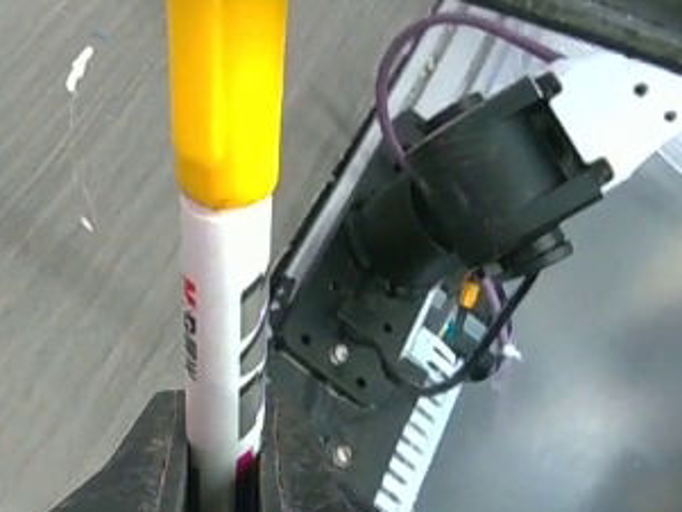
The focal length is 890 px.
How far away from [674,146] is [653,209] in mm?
72

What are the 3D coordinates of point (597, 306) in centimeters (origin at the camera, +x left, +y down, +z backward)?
(-17.4, 3.6, -63.6)

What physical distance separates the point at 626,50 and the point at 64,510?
0.237 ft

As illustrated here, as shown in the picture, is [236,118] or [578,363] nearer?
[236,118]

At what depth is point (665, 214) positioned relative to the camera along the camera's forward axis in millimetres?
717

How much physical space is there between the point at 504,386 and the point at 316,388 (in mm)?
139

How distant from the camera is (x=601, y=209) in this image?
2.217 ft

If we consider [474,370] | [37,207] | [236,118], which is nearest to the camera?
[236,118]

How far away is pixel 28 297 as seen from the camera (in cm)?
41.3

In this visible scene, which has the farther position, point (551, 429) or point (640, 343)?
point (640, 343)

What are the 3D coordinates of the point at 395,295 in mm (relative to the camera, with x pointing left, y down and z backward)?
(-30, 23, -518)

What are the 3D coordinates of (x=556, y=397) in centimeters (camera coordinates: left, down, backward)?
(-13.6, 9.1, -58.2)

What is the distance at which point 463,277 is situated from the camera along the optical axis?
57.9 centimetres

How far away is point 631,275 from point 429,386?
224 mm

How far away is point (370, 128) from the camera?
57.7 centimetres

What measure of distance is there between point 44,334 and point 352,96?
26.5cm

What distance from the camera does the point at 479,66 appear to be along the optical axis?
2.162ft

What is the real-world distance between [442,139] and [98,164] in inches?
7.00

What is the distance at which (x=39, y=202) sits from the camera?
0.434 m

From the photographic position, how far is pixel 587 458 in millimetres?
578

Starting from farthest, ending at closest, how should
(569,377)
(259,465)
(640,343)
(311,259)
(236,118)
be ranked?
(640,343)
(569,377)
(311,259)
(259,465)
(236,118)

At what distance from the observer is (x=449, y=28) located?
65.8 cm

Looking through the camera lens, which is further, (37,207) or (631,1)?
(37,207)
